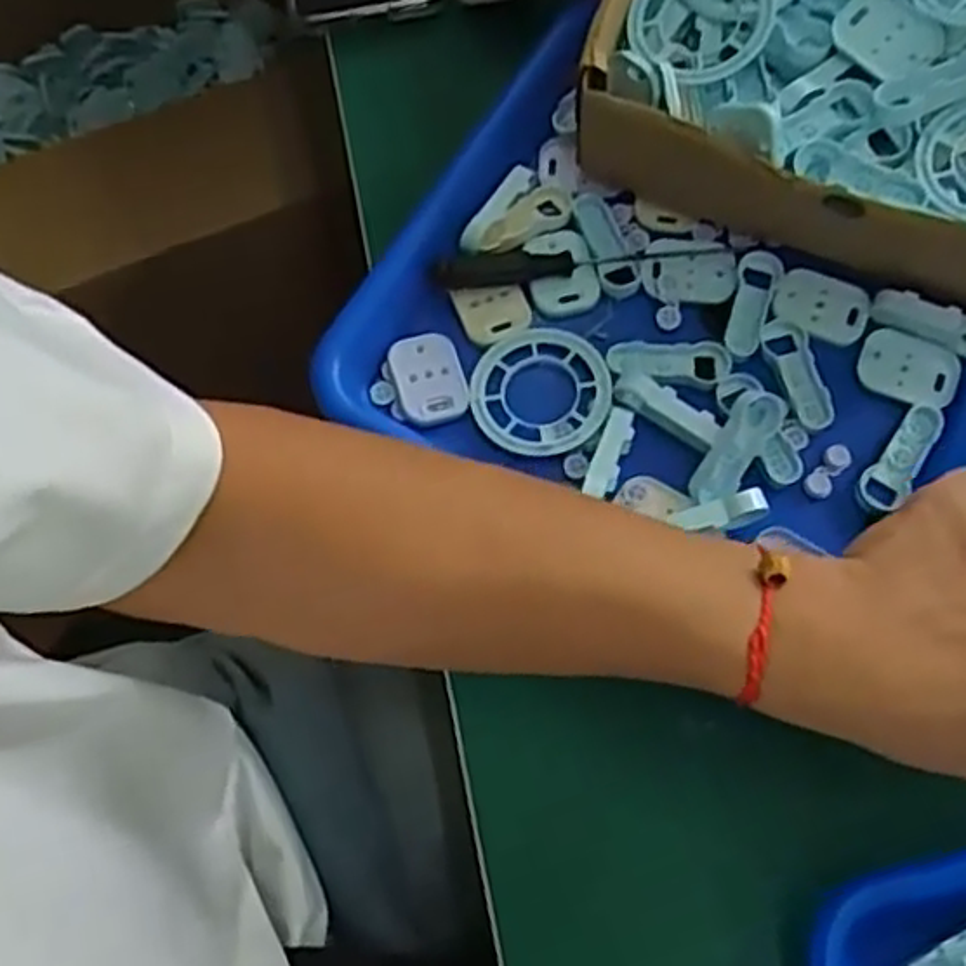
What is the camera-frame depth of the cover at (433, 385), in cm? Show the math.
Opposite edges: (416, 335), (441, 424)
True size across the view ≈ 3.8 cm
Size in pixels = √((441 − 416)² + (424 − 335)²) = 92 px
Focal length ≈ 1020 px
Depth = focal length × true size ÷ size in pixels = 1020 × 3.8 ÷ 92 = 42.1 cm
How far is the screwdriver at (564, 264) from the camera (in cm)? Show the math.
Opposite edges: (430, 273), (725, 251)
True size across the view ≈ 12.7 cm
Size in pixels = √((725 − 430)² + (273 − 251)²) = 296 px
Depth = focal length × true size ÷ size in pixels = 1020 × 12.7 ÷ 296 = 43.8 cm
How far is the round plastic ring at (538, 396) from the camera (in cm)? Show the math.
Opposite edges: (469, 392), (612, 392)
True size across the view ≈ 5.9 cm
Size in pixels = 612 − 469 = 143 px
Depth = focal length × true size ÷ size in pixels = 1020 × 5.9 ÷ 143 = 42.1 cm
